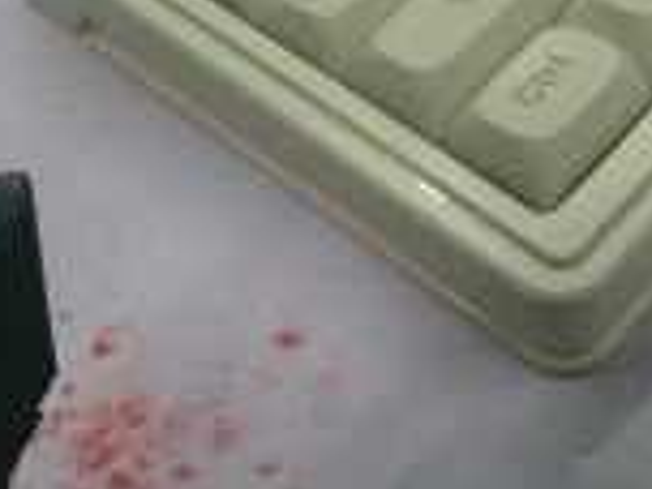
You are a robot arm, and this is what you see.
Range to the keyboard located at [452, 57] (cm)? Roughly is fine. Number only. 12
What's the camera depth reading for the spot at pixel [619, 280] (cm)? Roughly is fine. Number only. 12
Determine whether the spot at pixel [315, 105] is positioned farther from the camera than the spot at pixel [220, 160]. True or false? false
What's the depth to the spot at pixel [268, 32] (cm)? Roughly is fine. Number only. 14
